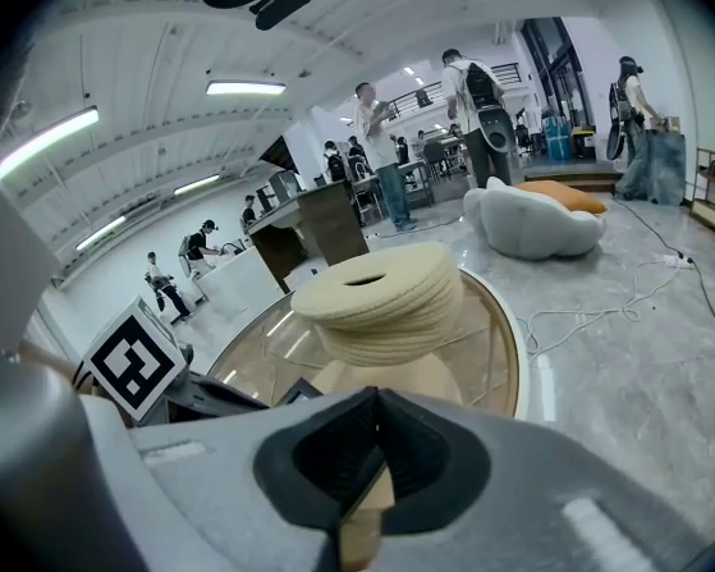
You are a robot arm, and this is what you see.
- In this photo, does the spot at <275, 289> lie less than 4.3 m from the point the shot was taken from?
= yes
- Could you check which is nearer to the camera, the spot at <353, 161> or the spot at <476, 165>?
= spot at <476, 165>
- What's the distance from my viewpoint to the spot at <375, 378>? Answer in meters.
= 0.50
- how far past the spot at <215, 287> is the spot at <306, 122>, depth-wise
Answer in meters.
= 0.80
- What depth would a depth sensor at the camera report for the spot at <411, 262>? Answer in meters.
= 0.21
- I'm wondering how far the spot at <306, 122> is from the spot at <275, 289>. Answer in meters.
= 3.40
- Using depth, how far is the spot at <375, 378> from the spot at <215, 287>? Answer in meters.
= 2.75
